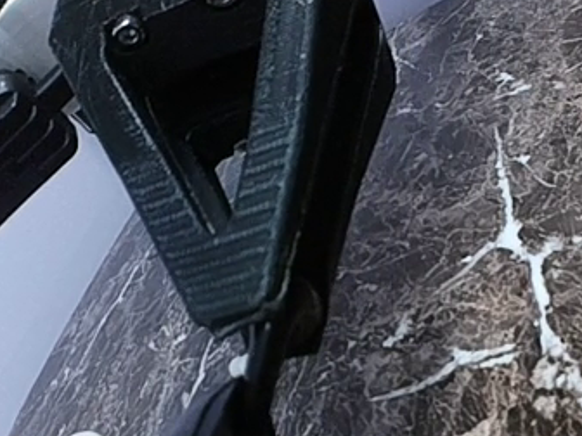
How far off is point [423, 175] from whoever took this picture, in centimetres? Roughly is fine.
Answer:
Roughly 36 cm.
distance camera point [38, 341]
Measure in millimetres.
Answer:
Close to 704 mm.
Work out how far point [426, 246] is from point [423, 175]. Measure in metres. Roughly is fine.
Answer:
Roughly 0.07 m in a straight line.
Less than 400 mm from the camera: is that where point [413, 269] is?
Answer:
yep
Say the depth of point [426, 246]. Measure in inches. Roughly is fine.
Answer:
12 in.
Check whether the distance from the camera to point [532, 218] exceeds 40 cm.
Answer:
nope
